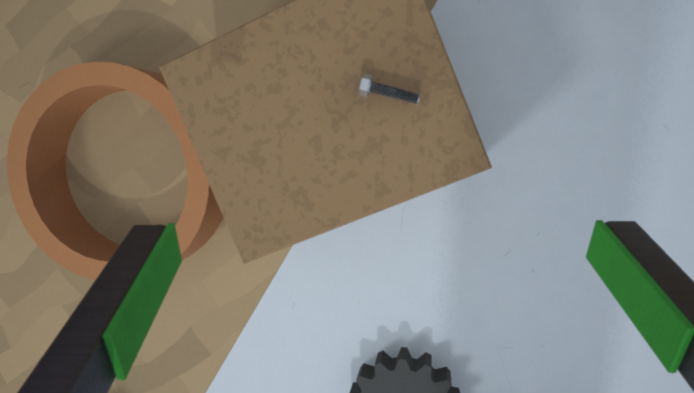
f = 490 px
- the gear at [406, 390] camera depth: 21.4 cm
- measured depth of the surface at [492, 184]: 20.9 cm
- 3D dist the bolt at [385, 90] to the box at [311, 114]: 2.7 cm
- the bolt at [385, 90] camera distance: 15.6 cm
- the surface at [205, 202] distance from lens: 20.7 cm
